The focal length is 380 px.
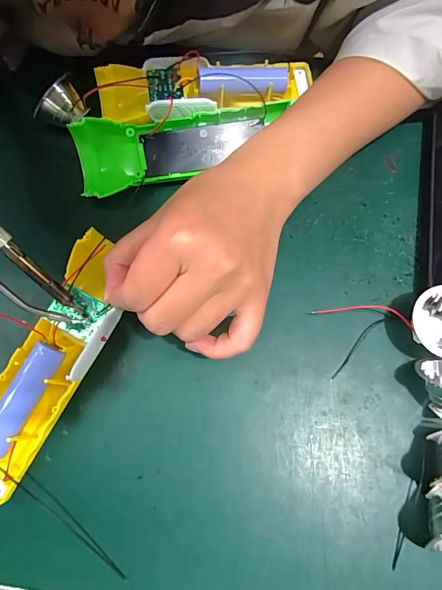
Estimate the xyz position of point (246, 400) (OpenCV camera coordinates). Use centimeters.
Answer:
(1.6, 6.7, 23.9)

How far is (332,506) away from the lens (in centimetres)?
22.2

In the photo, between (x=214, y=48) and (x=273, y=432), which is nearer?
(x=273, y=432)

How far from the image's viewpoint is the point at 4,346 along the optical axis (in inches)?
9.83

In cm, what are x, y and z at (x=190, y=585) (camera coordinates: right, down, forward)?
(-1.7, 16.2, 21.0)

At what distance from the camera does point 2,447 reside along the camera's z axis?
20.9cm

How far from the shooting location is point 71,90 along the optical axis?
275 millimetres

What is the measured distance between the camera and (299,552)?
215mm

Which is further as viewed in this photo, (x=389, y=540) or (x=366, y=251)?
(x=366, y=251)

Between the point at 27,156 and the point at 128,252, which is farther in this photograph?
the point at 27,156

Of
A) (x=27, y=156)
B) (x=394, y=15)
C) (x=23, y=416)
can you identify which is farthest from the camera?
(x=27, y=156)

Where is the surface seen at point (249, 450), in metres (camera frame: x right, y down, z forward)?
(0.018, 0.095, 0.231)

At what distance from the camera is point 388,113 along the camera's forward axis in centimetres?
24.8

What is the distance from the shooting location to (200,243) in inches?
6.73

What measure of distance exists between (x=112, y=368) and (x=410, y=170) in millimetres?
262

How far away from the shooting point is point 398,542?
216 millimetres

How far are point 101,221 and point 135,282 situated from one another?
4.75 inches

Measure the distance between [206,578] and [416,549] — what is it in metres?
0.12

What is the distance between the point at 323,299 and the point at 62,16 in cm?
26.8

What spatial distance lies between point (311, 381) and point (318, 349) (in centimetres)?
2.2

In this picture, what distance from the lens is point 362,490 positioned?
22.5 centimetres

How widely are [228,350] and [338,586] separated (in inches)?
5.74

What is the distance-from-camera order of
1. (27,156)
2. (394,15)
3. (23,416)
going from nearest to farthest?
(23,416) → (394,15) → (27,156)
